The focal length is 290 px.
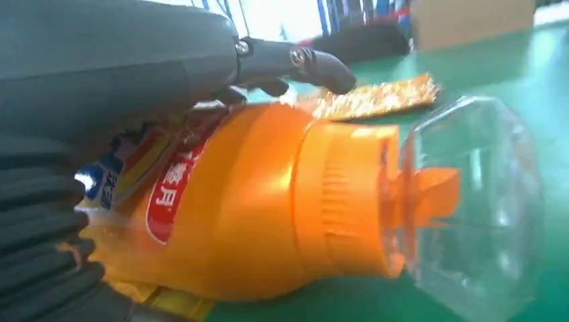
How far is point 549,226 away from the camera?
0.118m

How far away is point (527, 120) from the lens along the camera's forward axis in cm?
21.0

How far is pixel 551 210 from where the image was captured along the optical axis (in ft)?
0.412

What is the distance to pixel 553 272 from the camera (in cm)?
9.9

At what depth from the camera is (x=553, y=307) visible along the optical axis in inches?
3.52

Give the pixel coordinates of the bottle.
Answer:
(255, 202)

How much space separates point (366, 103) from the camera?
35.7 centimetres

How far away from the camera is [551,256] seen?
0.105 m
